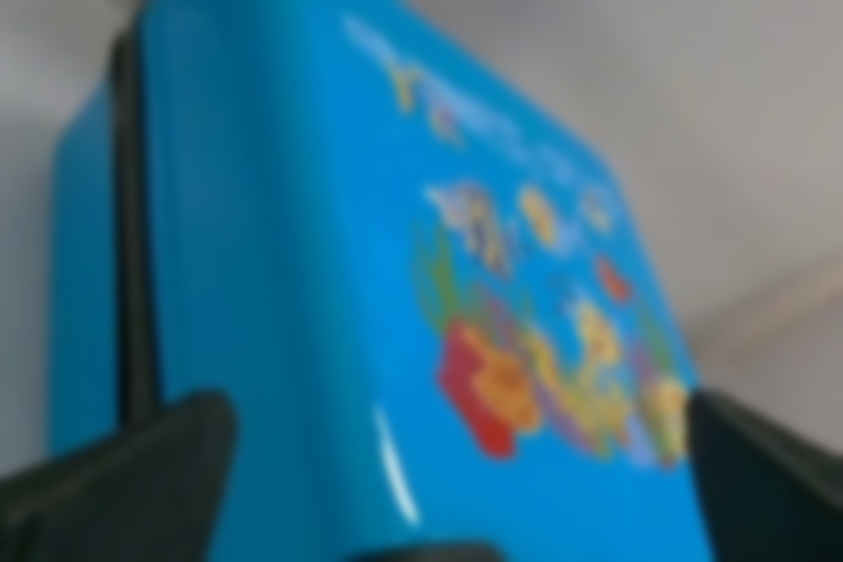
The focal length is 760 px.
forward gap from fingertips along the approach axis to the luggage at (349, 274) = 11.2 centimeters.
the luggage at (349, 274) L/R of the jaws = Left.
